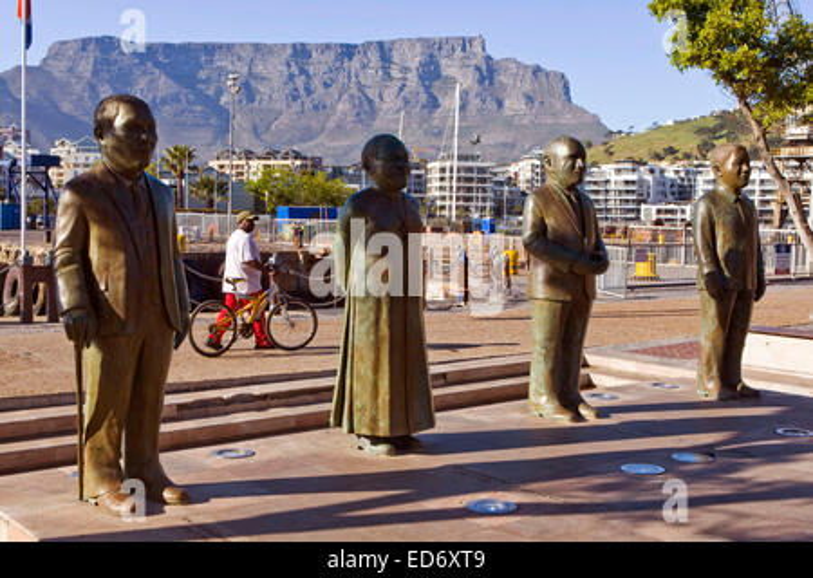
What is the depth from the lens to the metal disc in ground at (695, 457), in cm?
610.5
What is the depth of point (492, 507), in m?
4.934
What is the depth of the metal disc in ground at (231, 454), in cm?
619.5
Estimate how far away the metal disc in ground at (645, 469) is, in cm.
578.3
